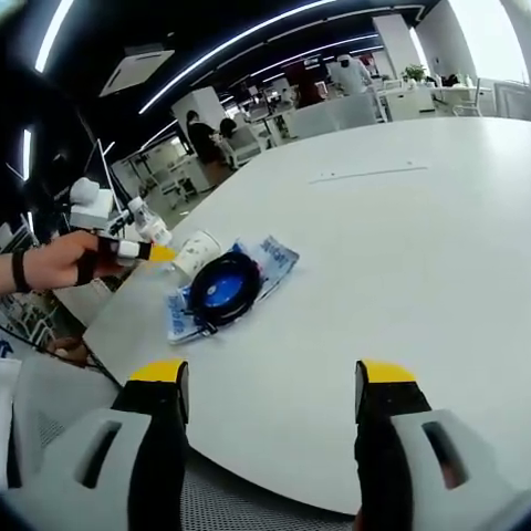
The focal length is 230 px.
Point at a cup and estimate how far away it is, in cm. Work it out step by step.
Pixel: (197, 251)
Endpoints: (178, 268), (214, 238)
Size in the image = √((214 - 178)² + (268 - 238)²) = 47 px
Actual size ≈ 8.4 cm
Distance from the camera = focal length · actual size / size in the image = 230 · 8.4 / 47 = 41.1 cm
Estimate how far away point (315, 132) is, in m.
1.09
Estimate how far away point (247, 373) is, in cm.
22.8
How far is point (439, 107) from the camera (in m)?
3.28
